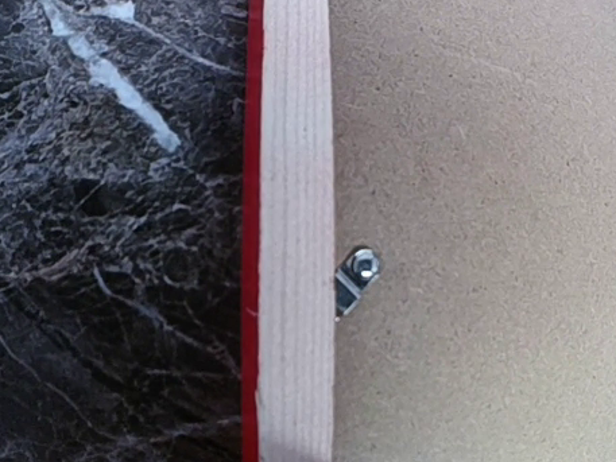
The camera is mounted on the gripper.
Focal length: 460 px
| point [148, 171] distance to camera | 10.2 centimeters. |
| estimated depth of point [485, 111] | 12.4 centimeters. |
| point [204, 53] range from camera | 11.0 centimeters. |
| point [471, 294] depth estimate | 11.4 centimeters. |
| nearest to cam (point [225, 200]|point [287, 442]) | Point [287, 442]. |
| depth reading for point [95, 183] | 9.8 centimeters. |
